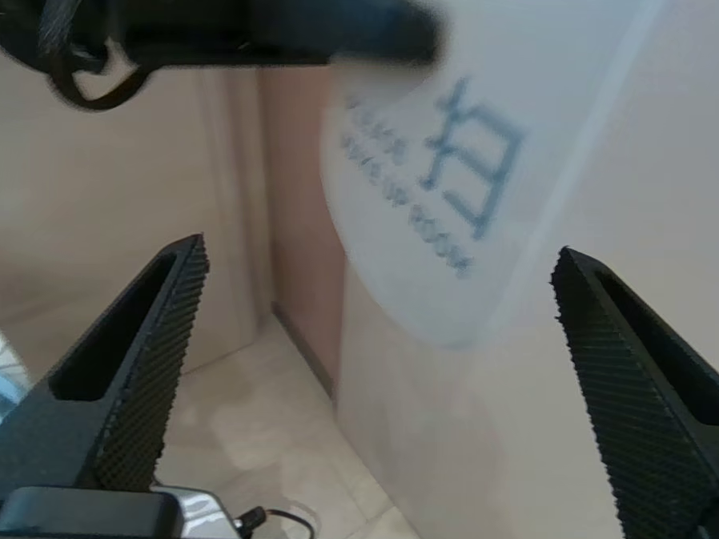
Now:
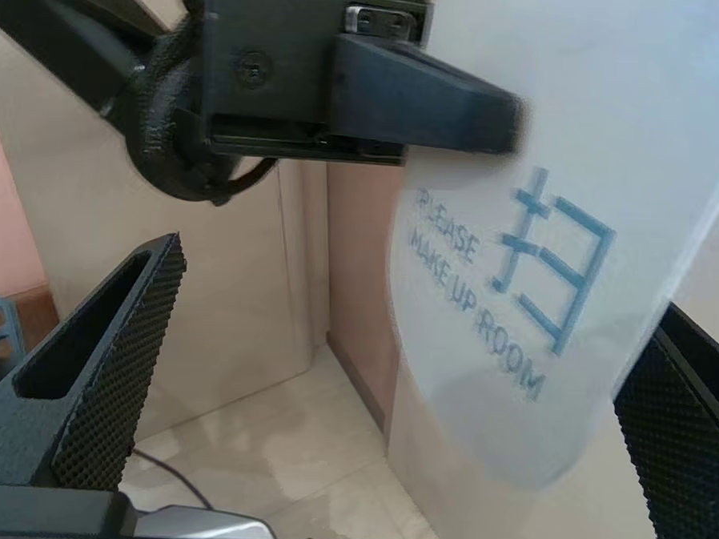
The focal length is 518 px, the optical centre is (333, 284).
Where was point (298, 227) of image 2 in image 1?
[235, 193]
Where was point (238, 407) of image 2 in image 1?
[184, 381]
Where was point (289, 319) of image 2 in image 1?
[232, 289]
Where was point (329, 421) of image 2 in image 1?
[278, 390]
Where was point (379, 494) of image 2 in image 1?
[330, 458]
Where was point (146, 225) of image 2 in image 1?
[70, 193]
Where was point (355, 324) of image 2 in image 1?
[300, 291]
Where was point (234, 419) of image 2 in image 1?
[180, 394]
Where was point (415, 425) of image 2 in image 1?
[362, 388]
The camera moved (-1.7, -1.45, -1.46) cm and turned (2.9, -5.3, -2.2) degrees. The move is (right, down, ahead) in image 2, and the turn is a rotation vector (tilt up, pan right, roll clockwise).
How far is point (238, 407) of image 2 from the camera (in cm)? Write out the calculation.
Same point in image 1: (184, 381)
Lens distortion: small
Without the rotation = (184, 381) rotated by (-2.9, 5.3, 2.2) degrees = (229, 401)
Disparity in x = 229 - 238 = -9 px, too small to triangulate
Depth by eye ~ 114.7 cm
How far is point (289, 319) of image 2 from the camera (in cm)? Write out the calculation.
Same point in image 1: (232, 289)
Lens distortion: small
Without the rotation = (232, 289) rotated by (-2.9, 5.3, 2.2) degrees = (280, 312)
Disparity in x = 280 - 289 = -9 px, too small to triangulate
Depth by eye ~ 106.9 cm
